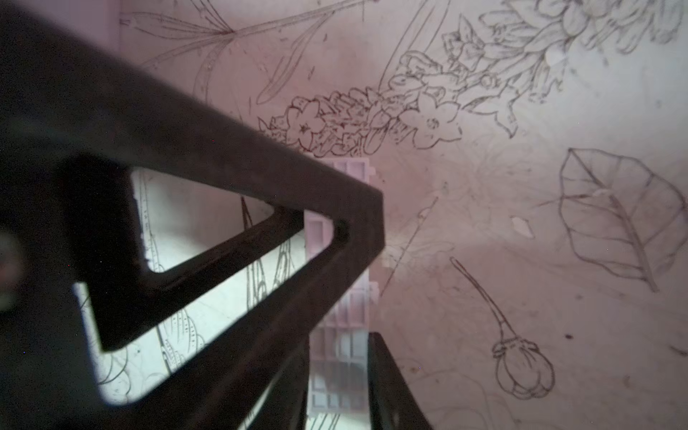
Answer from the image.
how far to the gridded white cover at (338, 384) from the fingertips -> 1.6 centimetres
